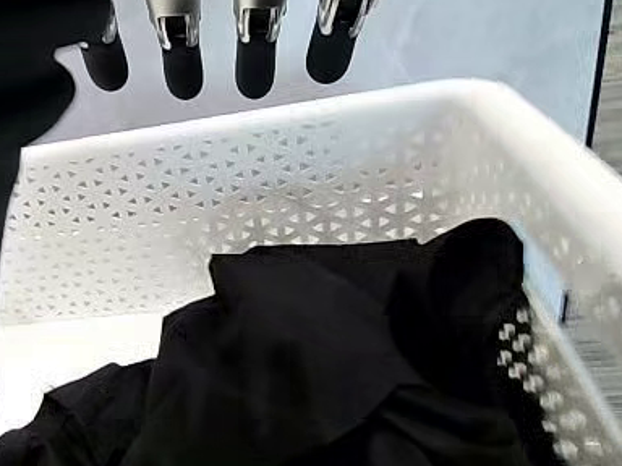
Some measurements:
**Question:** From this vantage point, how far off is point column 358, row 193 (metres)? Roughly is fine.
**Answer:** 0.30

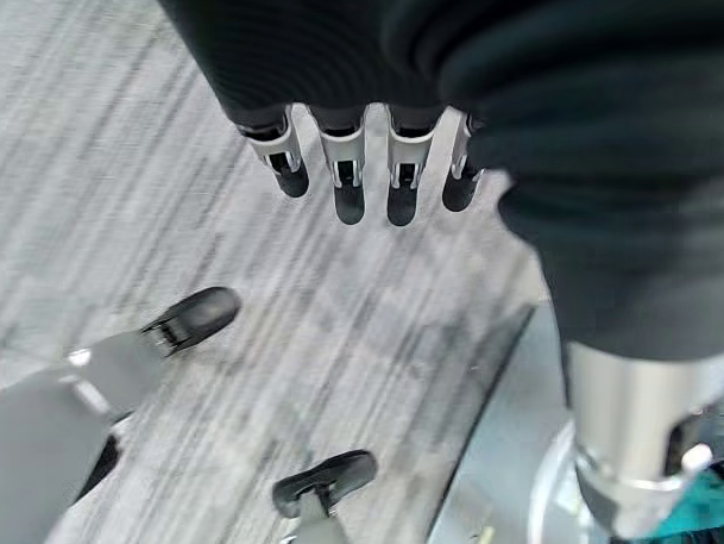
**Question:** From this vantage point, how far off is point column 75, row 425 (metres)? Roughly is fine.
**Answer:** 0.23

